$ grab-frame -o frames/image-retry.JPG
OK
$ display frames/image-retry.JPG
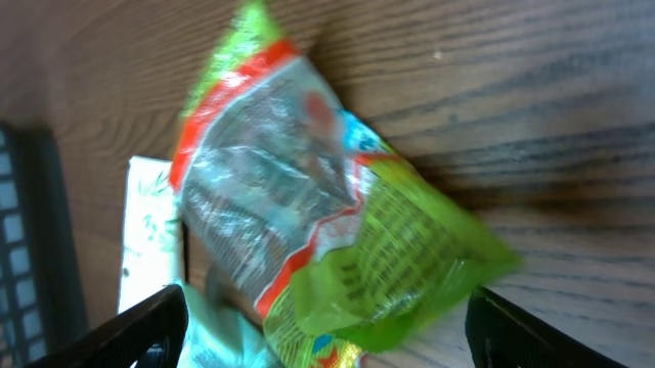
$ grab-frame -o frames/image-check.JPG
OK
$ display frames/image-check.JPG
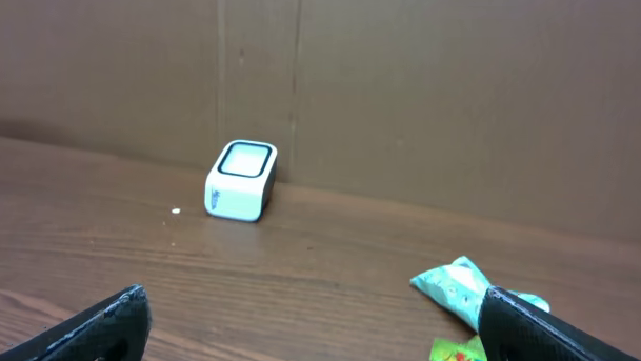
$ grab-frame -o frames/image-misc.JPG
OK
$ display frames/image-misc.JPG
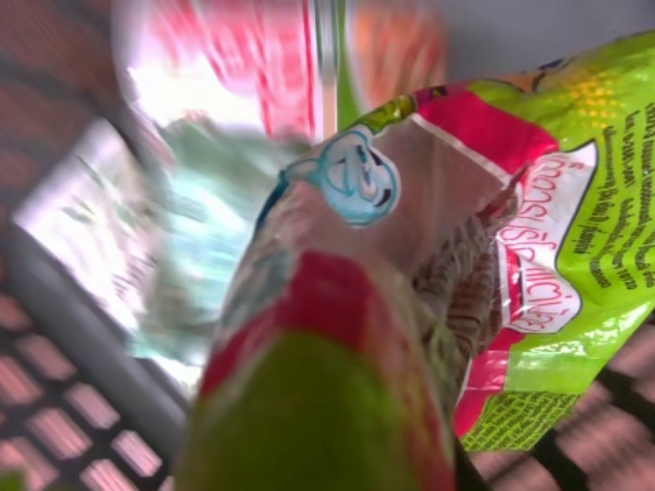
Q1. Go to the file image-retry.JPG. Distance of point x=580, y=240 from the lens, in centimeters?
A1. about 11.2 cm

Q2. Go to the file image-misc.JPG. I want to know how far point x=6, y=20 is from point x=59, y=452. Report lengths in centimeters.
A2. about 18.8 cm

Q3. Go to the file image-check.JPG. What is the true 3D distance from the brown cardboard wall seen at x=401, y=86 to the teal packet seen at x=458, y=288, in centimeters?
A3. about 34.3 cm

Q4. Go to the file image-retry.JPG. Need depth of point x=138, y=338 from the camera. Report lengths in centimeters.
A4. about 7.2 cm

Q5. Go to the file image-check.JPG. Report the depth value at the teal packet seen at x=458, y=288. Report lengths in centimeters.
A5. about 36.6 cm

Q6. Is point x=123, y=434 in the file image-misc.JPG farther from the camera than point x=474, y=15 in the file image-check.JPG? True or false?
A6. false

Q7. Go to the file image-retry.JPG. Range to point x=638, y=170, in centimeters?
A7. about 10.1 cm

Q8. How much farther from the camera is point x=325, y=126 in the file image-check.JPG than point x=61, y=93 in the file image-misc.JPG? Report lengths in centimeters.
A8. 43.0 cm

